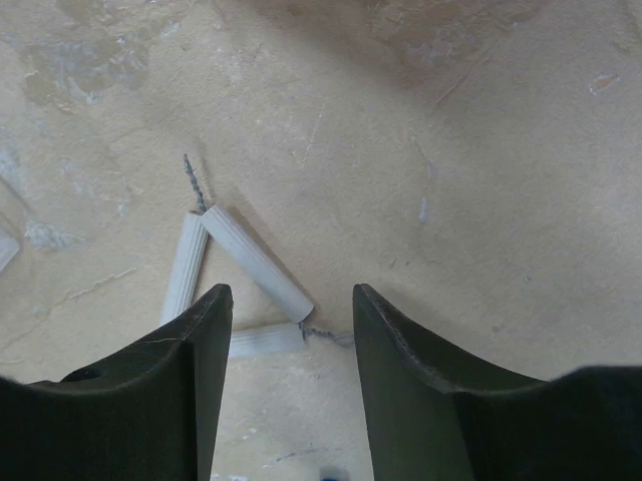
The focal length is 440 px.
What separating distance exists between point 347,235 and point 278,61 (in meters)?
0.071

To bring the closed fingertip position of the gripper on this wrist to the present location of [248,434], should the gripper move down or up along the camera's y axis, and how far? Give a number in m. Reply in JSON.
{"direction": "down", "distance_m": 0.066}

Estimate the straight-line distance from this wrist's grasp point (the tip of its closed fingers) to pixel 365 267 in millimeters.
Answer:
36

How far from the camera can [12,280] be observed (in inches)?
7.40

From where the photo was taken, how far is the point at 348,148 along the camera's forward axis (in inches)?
6.53

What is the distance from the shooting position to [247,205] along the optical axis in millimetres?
173

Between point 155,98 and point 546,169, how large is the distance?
0.492 ft

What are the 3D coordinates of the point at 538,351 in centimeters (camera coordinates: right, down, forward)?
(8.2, 4.2, 16.8)

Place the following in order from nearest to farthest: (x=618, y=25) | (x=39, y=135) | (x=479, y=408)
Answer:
(x=479, y=408)
(x=618, y=25)
(x=39, y=135)

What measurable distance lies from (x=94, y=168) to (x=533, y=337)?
0.187 meters

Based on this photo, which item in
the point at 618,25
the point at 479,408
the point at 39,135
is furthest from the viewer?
the point at 39,135

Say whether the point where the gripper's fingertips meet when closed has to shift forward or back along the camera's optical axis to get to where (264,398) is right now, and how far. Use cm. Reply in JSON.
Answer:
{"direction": "forward", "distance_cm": 3.3}

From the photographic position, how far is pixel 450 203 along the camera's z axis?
16.4 centimetres

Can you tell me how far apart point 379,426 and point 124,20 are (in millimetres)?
173

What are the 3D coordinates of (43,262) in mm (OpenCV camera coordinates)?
(-123, 10, 185)

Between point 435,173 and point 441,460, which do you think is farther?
point 435,173

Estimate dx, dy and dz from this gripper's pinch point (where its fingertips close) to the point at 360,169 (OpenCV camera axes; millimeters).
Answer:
(25, -44, 17)

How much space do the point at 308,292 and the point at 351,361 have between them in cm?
3.3

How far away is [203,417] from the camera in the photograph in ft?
0.329

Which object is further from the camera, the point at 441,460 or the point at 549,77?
the point at 549,77

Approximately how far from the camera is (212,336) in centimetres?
11.1

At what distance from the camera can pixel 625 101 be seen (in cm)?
15.4

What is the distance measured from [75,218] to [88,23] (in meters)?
0.080

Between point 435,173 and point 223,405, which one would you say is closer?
point 435,173

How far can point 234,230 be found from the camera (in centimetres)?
17.3

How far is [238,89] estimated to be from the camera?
167 millimetres

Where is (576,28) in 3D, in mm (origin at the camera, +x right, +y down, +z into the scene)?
(87, -72, 153)
